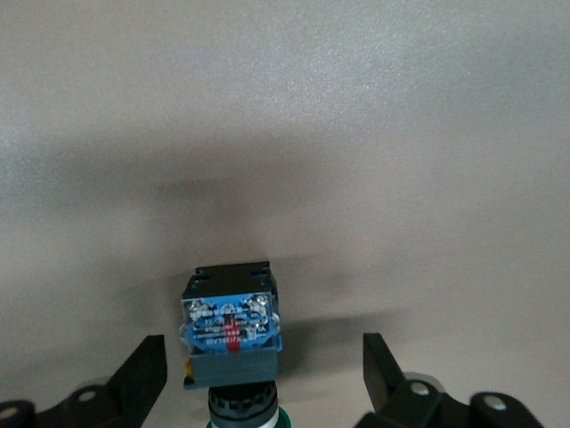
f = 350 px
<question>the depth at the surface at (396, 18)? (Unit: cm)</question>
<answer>12.7cm.</answer>
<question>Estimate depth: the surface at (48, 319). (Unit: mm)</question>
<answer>150mm.</answer>
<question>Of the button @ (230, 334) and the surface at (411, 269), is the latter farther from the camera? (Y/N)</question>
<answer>Y.</answer>
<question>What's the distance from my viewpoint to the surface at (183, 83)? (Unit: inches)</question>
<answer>5.0in.</answer>
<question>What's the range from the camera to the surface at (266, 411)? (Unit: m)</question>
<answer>0.138m.</answer>
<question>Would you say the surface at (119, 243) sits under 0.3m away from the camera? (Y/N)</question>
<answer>Y.</answer>
